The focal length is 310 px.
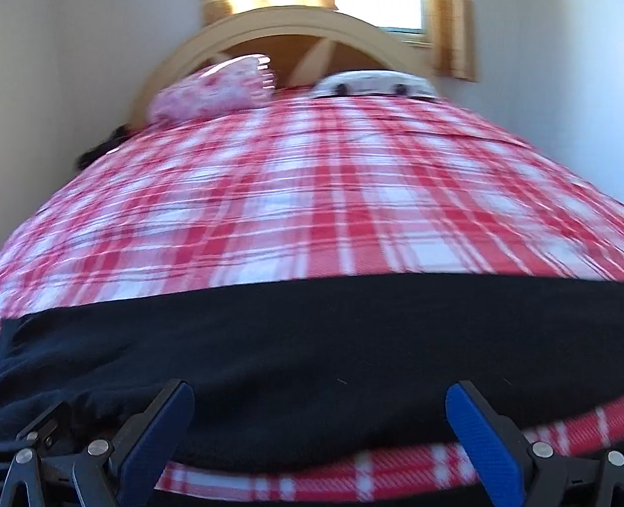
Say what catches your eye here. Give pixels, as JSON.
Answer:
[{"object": "headboard", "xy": [314, 23]}, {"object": "pants", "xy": [341, 348]}]

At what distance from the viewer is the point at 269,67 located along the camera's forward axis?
1.459 meters

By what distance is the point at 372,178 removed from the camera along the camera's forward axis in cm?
46.6

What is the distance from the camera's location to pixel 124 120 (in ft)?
4.895

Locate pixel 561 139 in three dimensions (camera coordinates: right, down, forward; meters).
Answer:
(1.472, -0.749, 1.310)

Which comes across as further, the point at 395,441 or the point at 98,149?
the point at 98,149

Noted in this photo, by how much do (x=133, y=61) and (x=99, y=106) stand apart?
13.86 inches

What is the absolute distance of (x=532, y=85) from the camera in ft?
4.554

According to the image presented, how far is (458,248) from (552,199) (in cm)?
30.5

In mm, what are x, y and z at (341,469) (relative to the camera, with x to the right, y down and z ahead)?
(16, 118, 139)

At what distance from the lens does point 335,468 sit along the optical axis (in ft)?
0.460

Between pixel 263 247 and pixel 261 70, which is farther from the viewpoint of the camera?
pixel 261 70

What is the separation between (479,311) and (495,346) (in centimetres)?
3.7

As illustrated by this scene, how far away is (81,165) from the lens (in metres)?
1.275

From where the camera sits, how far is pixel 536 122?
4.829ft

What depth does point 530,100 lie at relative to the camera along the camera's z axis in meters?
1.458

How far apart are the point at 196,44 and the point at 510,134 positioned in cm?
156.0

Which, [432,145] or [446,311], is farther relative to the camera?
[432,145]
